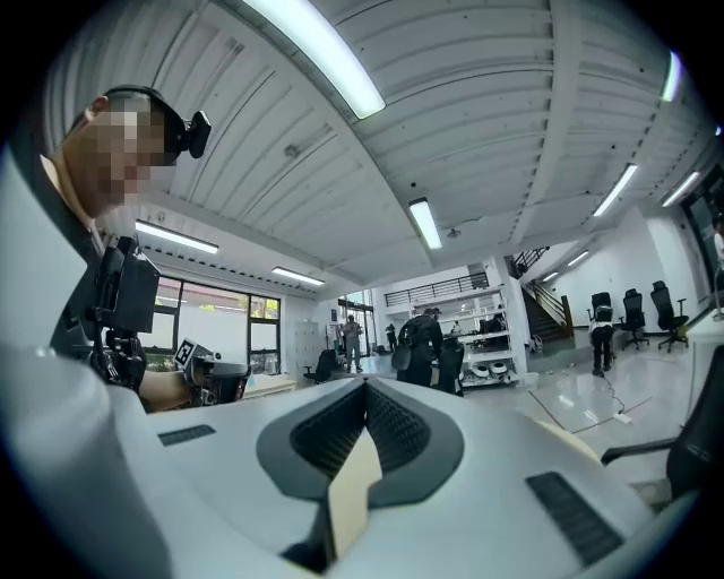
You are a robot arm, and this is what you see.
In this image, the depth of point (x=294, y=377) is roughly 3.93 m.
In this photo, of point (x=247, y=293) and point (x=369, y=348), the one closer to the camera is point (x=247, y=293).
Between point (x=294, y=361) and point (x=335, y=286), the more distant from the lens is point (x=335, y=286).
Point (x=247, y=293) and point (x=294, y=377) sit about 2.53 m from each other.
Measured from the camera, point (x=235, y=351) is 3.51 m away.
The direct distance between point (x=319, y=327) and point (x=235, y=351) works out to 2.63 m.
